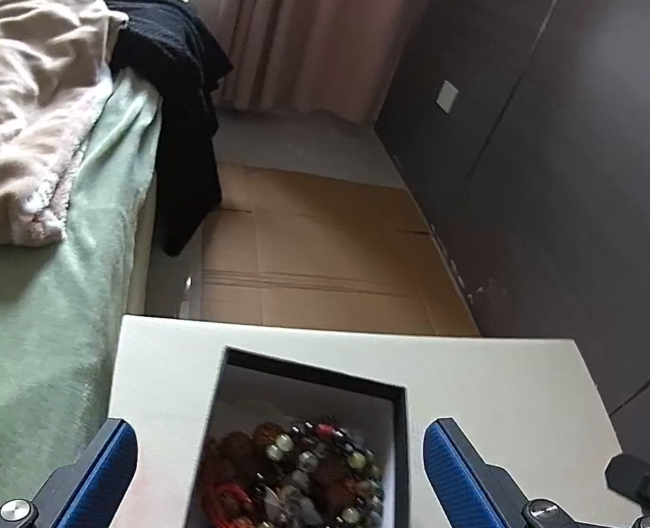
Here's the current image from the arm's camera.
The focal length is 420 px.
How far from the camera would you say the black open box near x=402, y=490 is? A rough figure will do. It's about 19 cm away.
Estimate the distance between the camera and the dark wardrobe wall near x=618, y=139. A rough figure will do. The dark wardrobe wall near x=618, y=139 sits about 66 cm away.
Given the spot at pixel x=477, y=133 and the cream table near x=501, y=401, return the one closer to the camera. Should be the cream table near x=501, y=401.
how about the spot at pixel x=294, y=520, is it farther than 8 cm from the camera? Yes.
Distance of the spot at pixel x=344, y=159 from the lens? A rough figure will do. Depth: 148 cm.
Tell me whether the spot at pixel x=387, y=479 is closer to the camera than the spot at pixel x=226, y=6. Yes.
